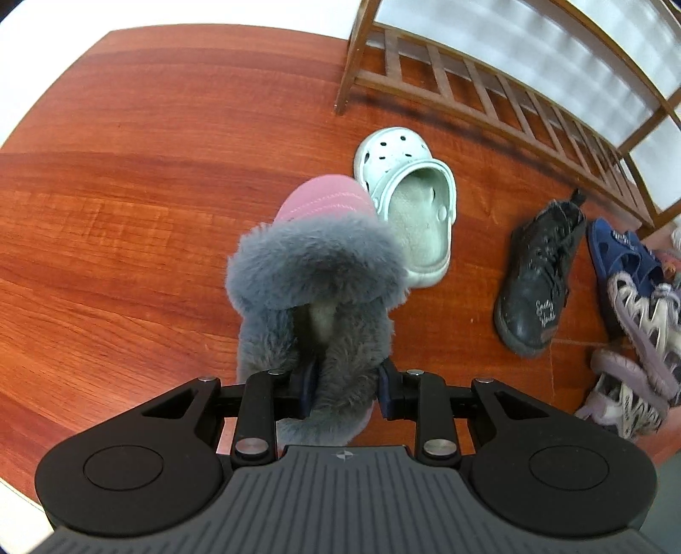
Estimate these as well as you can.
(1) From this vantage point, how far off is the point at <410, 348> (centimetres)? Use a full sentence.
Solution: Seen from the camera, the point at <410, 348> lies at a depth of 25.2 cm.
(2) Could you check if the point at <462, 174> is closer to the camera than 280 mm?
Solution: Nope
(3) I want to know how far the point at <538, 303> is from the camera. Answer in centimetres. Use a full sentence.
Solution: The depth of the point at <538, 303> is 26.1 cm.
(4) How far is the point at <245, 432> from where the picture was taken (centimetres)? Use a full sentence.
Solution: The camera is separated from the point at <245, 432> by 6.7 cm.
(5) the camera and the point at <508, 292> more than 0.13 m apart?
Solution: Yep
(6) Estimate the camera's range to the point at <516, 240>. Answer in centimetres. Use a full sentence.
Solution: From the lens, the point at <516, 240> is about 31.8 cm away.
